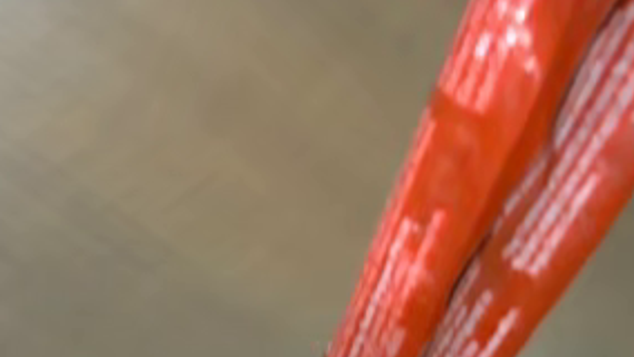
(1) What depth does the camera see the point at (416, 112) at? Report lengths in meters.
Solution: Roughly 0.306 m
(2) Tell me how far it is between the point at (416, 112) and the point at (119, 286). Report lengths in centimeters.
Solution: Roughly 13.8 cm
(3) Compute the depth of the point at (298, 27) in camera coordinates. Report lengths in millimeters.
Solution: Roughly 295 mm
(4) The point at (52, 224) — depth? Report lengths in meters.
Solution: Roughly 0.276 m
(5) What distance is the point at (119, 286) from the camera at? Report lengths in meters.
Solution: Roughly 0.281 m
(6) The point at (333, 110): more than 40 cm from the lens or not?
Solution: No
